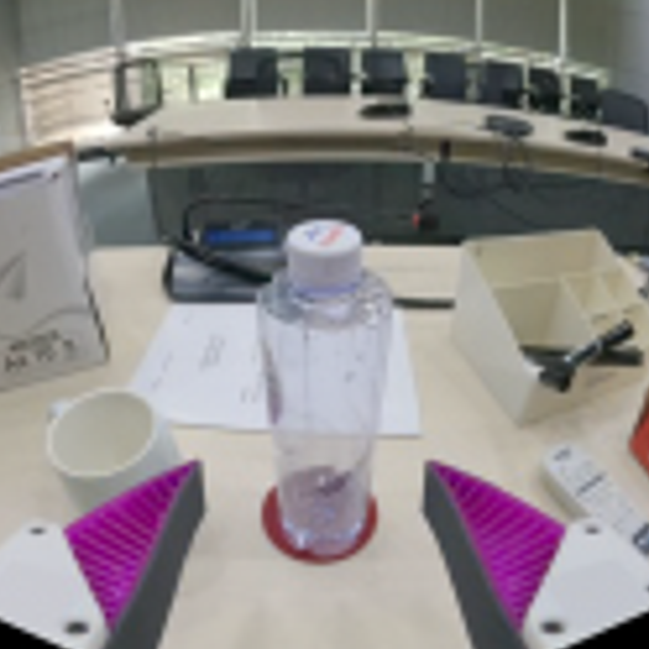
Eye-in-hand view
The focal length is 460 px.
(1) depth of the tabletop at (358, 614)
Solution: 10.6 inches.
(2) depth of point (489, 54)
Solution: 186.3 inches.
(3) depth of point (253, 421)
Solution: 16.5 inches.
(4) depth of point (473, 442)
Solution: 15.7 inches.
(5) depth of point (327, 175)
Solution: 76.0 inches.
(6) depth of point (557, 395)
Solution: 15.9 inches.
